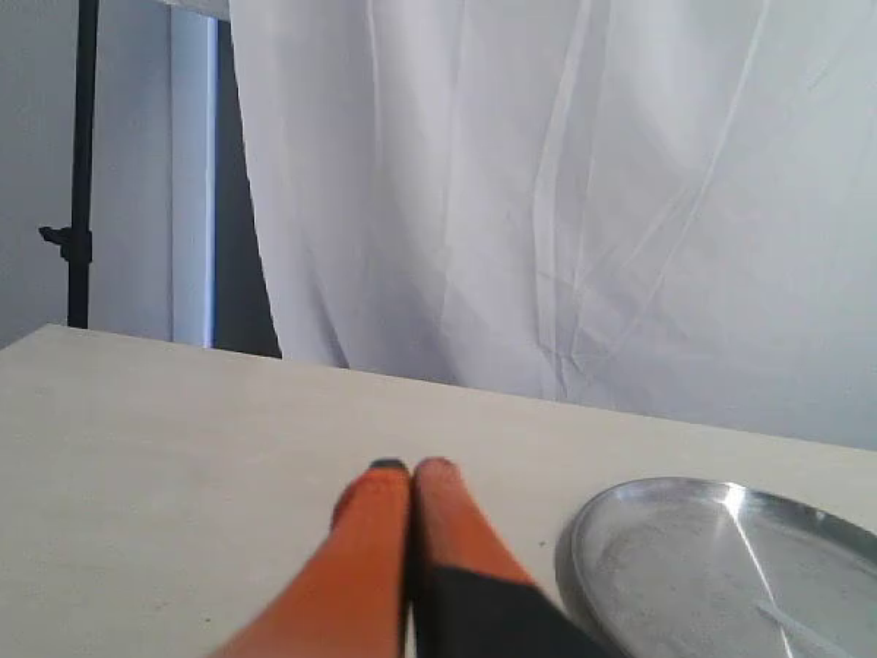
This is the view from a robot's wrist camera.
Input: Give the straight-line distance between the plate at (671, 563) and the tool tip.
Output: Around 38.2cm, I'd say.
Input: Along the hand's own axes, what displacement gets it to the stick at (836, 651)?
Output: It's 23.1cm to the right, 23.6cm down and 20.4cm forward in the gripper's frame.
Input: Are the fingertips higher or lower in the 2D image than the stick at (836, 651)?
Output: In the 2D image, the fingertips appear higher than the stick at (836, 651).
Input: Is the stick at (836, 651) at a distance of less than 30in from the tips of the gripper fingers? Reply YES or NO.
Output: YES
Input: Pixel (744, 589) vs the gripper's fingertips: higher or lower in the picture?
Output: Pixel (744, 589) is lower in the picture.
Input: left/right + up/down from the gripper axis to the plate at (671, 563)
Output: Aligning the claw with the plate at (671, 563) in the gripper's own frame takes 16.1cm to the right and 22.6cm down.
